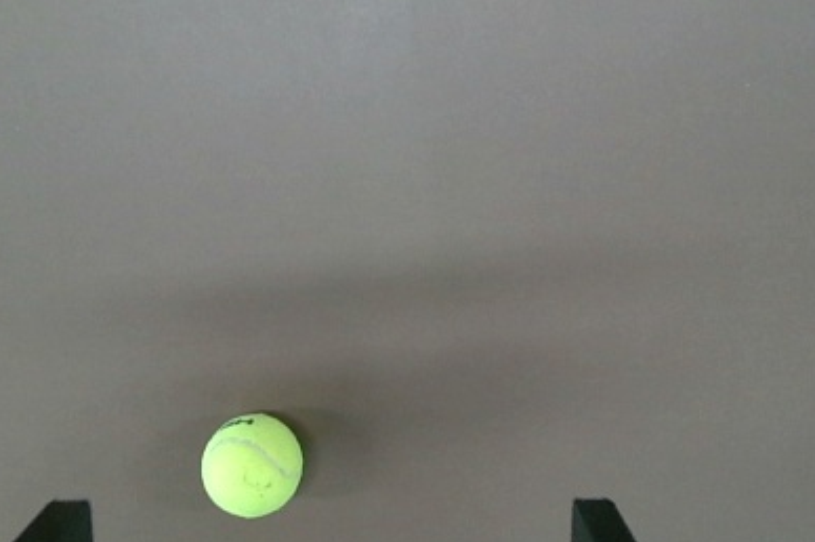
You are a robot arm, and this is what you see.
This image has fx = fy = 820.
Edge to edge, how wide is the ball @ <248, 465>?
Roughly 7.2 cm
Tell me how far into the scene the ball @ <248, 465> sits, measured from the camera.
Roughly 56.0 cm
